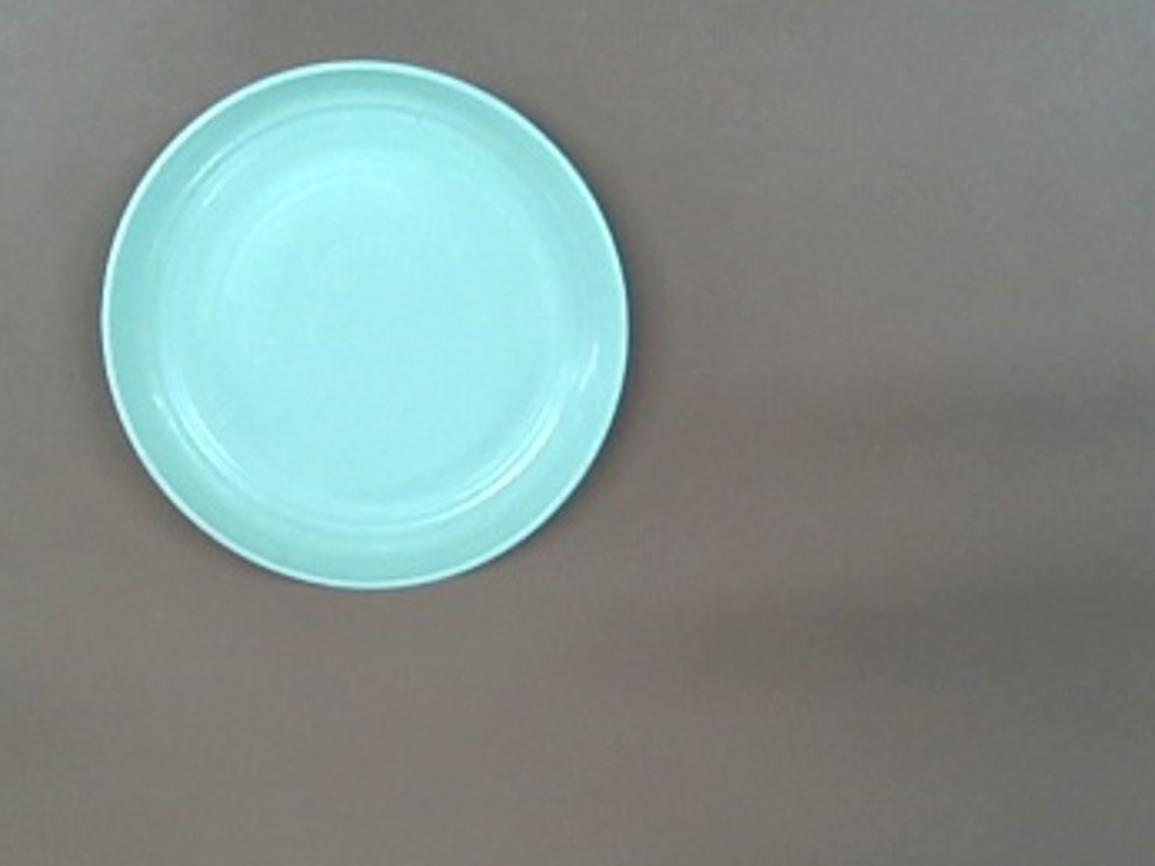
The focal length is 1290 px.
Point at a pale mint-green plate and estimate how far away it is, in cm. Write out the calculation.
Pixel: (367, 304)
Opposite edges: (104, 326), (627, 326)
Size in pixels = 627 - 104 = 523 px
Physical size ≈ 19.8 cm
Distance = focal length × physical size / size in pixels = 1290 × 19.8 / 523 = 48.8 cm
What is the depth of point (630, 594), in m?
0.544
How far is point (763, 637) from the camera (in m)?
0.549
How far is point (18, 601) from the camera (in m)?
0.543
